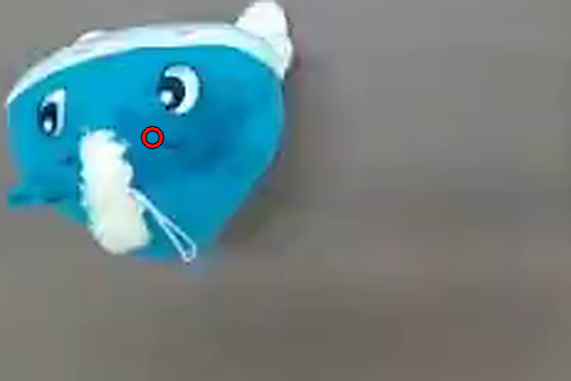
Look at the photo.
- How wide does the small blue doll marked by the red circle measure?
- 136 mm
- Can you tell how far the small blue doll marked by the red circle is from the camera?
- 432 mm
